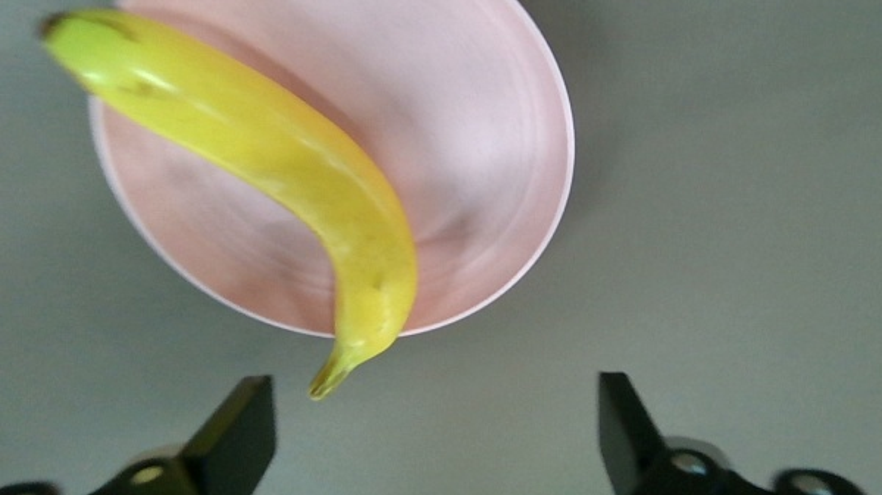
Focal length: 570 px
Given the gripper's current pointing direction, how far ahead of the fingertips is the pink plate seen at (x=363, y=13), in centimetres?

It's 7.9 cm.

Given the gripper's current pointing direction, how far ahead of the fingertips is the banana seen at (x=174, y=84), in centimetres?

It's 4.8 cm.

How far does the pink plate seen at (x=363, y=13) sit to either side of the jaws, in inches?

Looks like 1.3 in to the left.

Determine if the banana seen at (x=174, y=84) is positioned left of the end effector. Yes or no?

Yes

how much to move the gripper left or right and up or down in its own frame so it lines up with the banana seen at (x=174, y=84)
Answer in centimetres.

Shift 9.5 cm to the left and 8.8 cm up.

